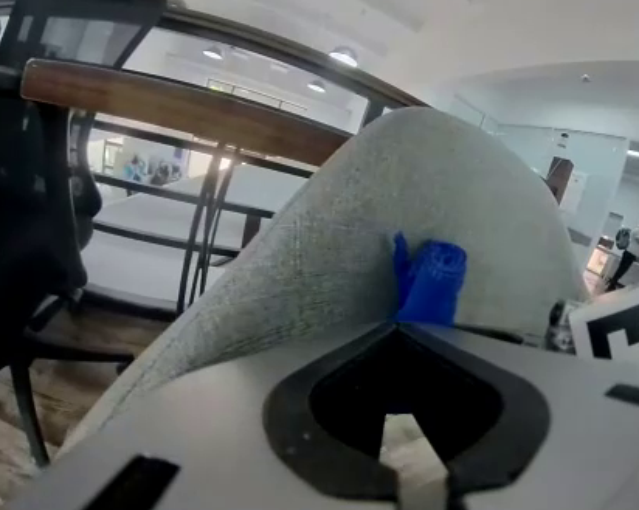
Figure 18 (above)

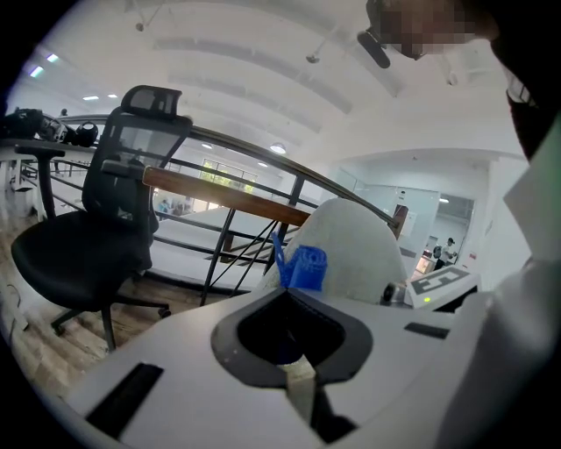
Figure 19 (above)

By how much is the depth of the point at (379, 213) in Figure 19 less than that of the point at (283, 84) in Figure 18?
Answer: 390 centimetres
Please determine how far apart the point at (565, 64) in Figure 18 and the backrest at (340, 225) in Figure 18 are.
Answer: 250 centimetres
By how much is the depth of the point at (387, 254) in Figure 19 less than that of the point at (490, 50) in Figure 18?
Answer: 123 centimetres
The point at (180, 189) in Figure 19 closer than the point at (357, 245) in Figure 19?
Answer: yep
